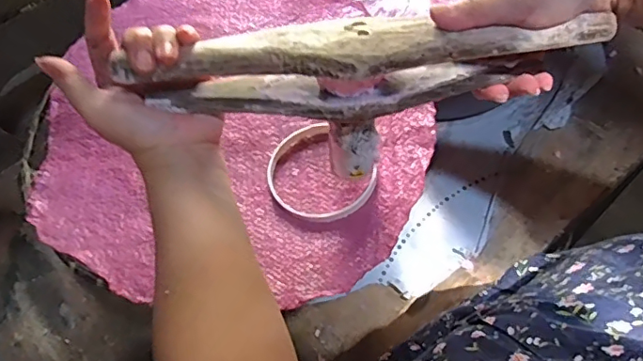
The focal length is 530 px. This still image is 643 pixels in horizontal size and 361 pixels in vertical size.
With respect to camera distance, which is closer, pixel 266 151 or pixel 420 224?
pixel 266 151

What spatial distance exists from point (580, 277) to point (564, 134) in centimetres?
42.9

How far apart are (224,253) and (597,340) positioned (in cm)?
20.3

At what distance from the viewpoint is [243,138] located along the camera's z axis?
466 millimetres

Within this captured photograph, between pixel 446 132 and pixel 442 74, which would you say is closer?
pixel 442 74

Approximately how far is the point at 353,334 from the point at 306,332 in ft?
0.169

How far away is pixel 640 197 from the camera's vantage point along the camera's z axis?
1083 mm

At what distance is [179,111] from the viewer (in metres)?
0.358

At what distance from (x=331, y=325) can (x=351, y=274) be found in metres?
0.218

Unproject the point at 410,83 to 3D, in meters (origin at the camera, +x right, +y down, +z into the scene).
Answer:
(0.060, -0.065, 0.358)

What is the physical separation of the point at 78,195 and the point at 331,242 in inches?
8.42

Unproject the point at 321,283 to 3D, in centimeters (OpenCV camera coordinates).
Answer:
(0.0, 7.5, 38.6)

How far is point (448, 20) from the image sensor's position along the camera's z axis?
1.078 feet

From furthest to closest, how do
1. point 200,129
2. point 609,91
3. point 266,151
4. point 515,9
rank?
point 609,91
point 266,151
point 200,129
point 515,9

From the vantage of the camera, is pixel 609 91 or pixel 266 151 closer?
pixel 266 151

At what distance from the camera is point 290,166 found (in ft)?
1.476

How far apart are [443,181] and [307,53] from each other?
388 millimetres

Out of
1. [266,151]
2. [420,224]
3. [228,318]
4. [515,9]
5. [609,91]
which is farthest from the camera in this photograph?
[609,91]

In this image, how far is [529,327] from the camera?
11.10 inches

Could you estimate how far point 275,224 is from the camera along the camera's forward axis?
42.3 cm

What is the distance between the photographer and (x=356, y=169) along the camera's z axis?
1.305 ft

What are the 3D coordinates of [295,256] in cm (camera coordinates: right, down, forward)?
(-2.0, 5.7, 40.3)

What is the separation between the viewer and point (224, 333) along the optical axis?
282mm
